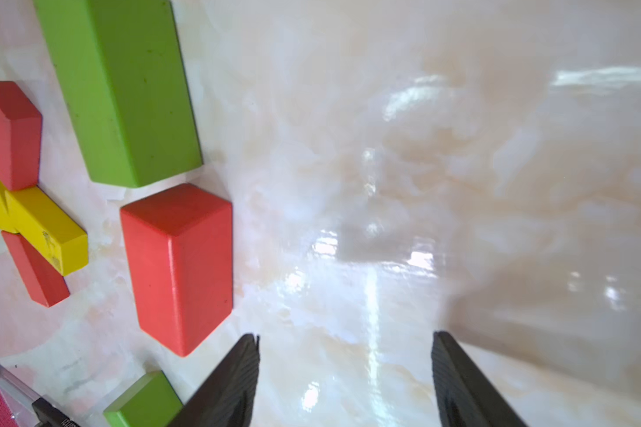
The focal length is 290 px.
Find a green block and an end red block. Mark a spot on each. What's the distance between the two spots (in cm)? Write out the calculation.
Green block: at (108, 27), depth: about 9.0 cm
End red block: at (43, 282), depth: about 22.5 cm
Offset across the image: about 19.5 cm
Depth offset = 22.5 - 9.0 = 13.5 cm
Distance = sqrt(offset across the image^2 + depth offset^2) = sqrt(19.5^2 + 13.5^2) = 23.7 cm
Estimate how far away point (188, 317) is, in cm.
12.0
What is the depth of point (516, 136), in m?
0.08
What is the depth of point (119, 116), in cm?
9.5
